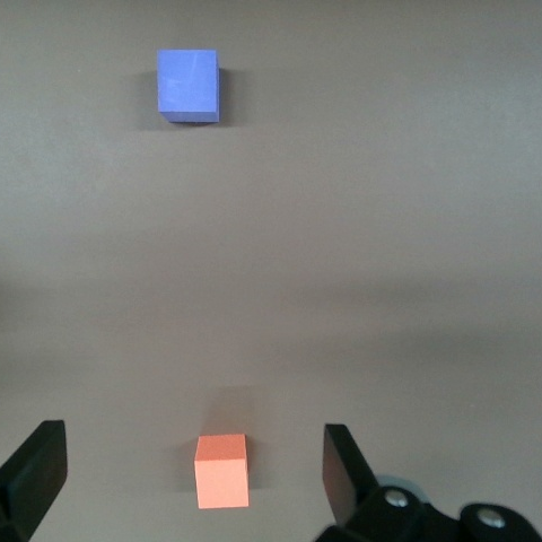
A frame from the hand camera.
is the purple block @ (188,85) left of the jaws yes
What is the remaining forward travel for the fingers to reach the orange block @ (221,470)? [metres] 0.327 m
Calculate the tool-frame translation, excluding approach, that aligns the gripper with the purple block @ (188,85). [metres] left: 0.026 m, up: 0.215 m
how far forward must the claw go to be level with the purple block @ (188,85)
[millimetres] 302 mm
